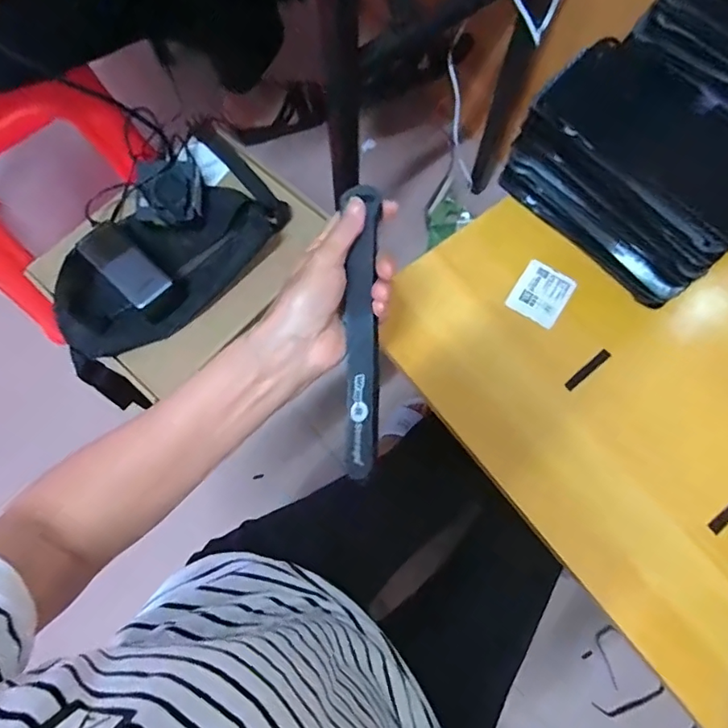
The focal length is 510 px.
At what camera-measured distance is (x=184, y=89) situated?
95.0 centimetres

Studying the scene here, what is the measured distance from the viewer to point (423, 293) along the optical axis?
484 mm

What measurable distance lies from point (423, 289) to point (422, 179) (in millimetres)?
776

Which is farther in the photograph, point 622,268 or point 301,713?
point 622,268

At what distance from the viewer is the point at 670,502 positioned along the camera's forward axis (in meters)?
0.444

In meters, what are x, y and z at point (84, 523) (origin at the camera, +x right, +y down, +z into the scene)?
(-0.159, 0.091, 0.290)

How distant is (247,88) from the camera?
1033 millimetres

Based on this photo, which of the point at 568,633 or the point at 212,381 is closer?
the point at 212,381

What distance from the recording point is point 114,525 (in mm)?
305

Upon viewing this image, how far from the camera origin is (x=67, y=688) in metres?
0.208

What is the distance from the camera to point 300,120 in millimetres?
1171

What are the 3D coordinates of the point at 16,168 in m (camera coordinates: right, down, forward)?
(-0.787, -0.442, 1.155)

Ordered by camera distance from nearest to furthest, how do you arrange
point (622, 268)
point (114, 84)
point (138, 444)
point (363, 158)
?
point (138, 444) < point (622, 268) < point (114, 84) < point (363, 158)

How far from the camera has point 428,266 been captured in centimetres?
49.0

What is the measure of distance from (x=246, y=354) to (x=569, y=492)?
325 mm

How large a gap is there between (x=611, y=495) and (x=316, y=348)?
31.6 cm

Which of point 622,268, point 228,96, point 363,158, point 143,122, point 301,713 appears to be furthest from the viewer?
point 363,158

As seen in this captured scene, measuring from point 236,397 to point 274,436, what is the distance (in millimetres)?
647

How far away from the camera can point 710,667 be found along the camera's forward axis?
1.279 ft

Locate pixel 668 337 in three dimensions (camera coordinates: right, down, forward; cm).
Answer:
(34.5, -3.0, 57.8)

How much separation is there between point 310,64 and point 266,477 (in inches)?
33.44

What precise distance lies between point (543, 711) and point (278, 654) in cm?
74.3
